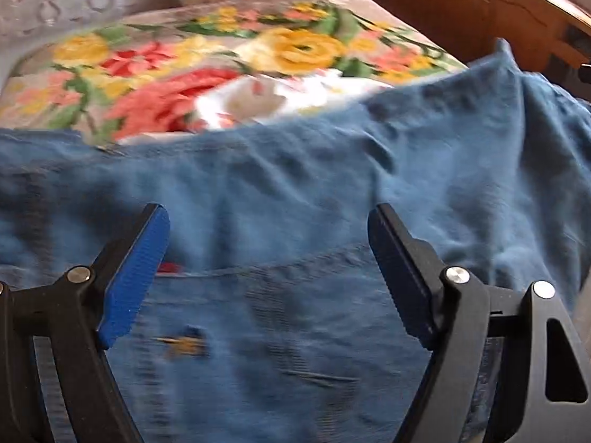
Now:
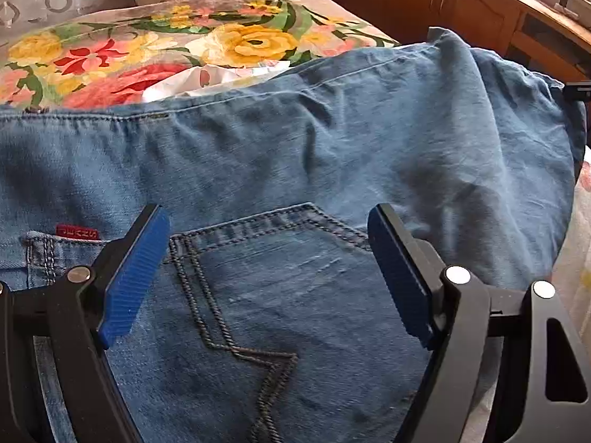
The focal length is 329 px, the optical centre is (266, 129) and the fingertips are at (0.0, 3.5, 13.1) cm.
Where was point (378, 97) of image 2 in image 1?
[438, 136]
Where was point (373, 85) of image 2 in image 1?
[434, 124]
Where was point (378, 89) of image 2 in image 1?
[439, 128]
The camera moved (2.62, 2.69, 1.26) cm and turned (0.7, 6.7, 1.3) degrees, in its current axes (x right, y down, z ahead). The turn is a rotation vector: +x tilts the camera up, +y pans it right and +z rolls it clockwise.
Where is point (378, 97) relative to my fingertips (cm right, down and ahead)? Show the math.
Match in image 1: (438, 136)
Lens distortion: large, but it has little effect on this depth
With the camera's turn undone = (438, 136) rotated by (-0.7, -6.7, -1.3) degrees = (392, 136)
Disparity in y = 136 - 97 = 39 px
Pixels from centre = 136 - 129 = 7 px
Depth = (focal length × move down - pixels from centre × move ahead) / disparity = (329 × 2.69 - 7 × 1.26) / 39 = (885.01 - 8.82) / 39 = 876.19 / 39 = 22.5 cm
Right of the camera ≈ 8.0 cm
Down from the camera ≈ -2.3 cm
Offset = (right, down, depth) - fingertips = (8.0, -2.3, 22.5) - (0.0, 3.5, 13.1) = (8.0, -5.8, 9.4) cm
Between the fingers? no
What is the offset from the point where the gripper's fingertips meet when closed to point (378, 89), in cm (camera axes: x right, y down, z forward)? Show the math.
Match in image 1: (439, 128)
Lens distortion: large, but it has little effect on this depth
With the camera's turn undone = (439, 128) rotated by (-0.7, -6.7, -1.3) degrees = (393, 129)
Disparity in y = 129 - 89 = 40 px
Pixels from centre = 129 - 129 = 0 px
Depth = (focal length × move down - pixels from centre × move ahead) / disparity = (329 × 2.69 - 0 × 1.26) / 40 = (885.01 - 0) / 40 = 885.01 / 40 = 22.1 cm
Right of the camera ≈ 7.9 cm
Down from the camera ≈ -2.9 cm
Offset = (right, down, depth) - fingertips = (7.9, -2.9, 22.1) - (0.0, 3.5, 13.1) = (7.9, -6.4, 9.0) cm
Between the fingers? no
